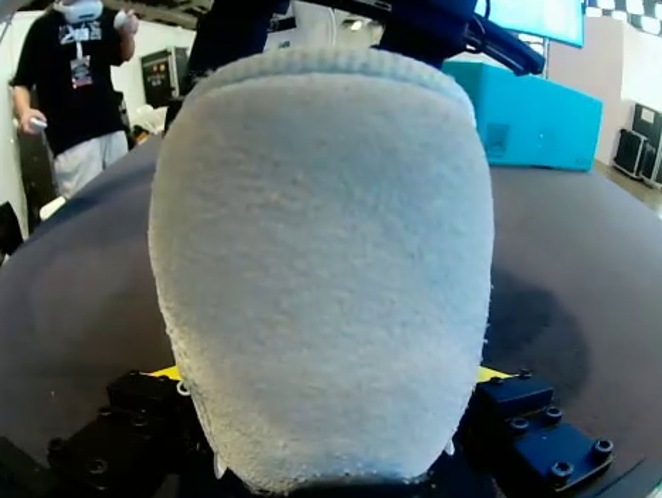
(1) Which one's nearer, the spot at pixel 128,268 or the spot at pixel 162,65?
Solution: the spot at pixel 128,268
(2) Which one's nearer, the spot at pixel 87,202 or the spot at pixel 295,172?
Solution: the spot at pixel 295,172
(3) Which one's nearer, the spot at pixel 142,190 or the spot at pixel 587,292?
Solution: the spot at pixel 587,292
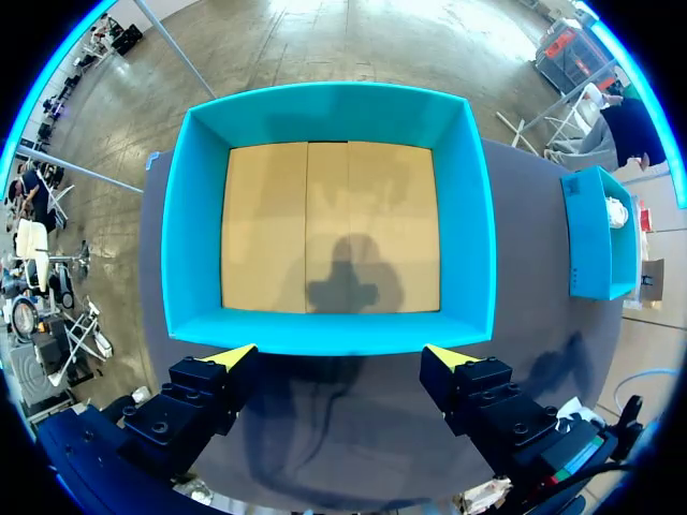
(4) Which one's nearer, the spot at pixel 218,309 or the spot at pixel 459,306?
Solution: the spot at pixel 459,306
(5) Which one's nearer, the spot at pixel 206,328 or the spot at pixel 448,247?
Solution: the spot at pixel 206,328
